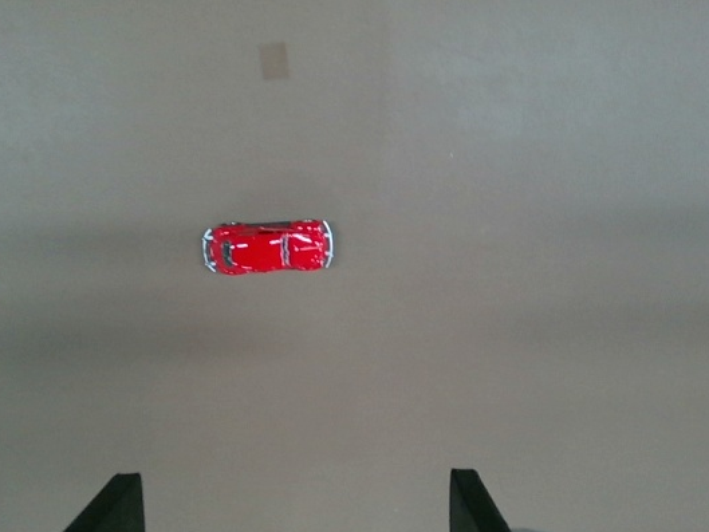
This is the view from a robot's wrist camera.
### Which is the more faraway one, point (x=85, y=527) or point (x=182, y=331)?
point (x=182, y=331)

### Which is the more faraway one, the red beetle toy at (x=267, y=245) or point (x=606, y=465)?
point (x=606, y=465)

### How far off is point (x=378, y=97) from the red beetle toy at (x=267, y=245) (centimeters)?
16.6 cm

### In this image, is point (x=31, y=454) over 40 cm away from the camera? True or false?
true

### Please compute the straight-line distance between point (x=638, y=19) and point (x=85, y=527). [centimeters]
55.9 cm

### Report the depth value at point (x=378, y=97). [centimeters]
47.0 cm

